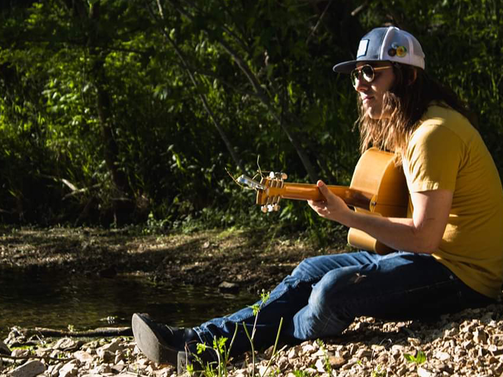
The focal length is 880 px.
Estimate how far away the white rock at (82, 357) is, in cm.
401.2
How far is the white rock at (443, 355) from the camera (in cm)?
318.6
